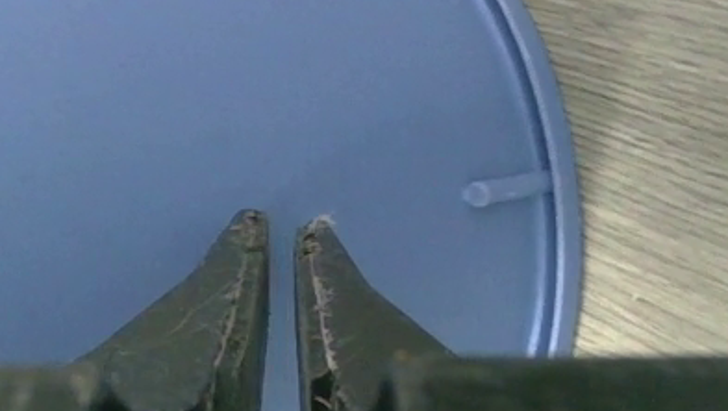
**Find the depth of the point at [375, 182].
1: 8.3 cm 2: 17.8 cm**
2

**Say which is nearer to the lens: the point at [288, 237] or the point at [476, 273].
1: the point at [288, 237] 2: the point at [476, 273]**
1

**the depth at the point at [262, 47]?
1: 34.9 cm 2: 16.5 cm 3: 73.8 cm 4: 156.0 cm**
2

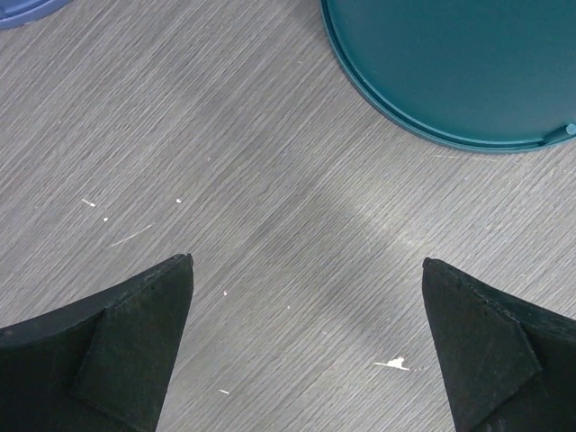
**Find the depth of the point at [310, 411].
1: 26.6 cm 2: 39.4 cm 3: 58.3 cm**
1

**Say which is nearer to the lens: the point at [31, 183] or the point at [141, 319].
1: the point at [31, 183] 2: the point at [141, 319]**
2

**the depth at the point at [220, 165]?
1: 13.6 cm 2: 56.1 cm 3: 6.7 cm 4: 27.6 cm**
4

